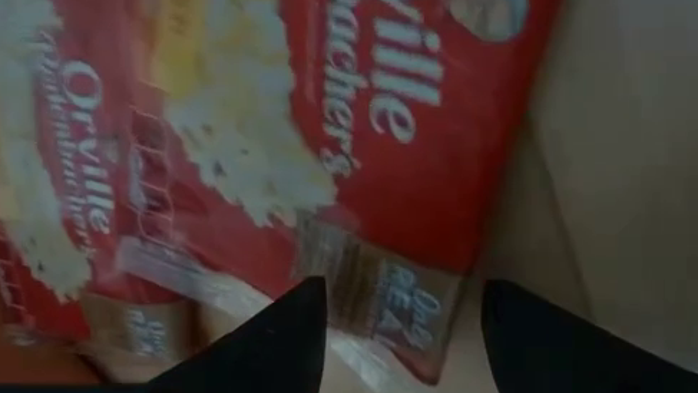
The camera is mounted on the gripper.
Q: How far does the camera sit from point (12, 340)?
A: 8.4 inches.
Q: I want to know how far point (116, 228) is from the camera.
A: 6.6 inches.
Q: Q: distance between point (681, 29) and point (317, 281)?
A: 3.6 inches.
